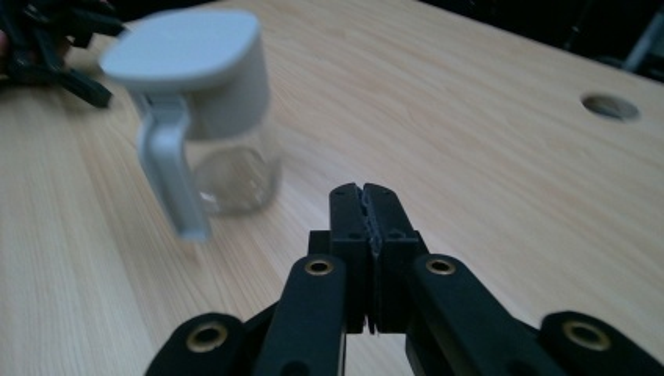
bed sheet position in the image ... no bed sheet in this image
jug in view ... 1
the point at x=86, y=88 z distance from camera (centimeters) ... 32.7
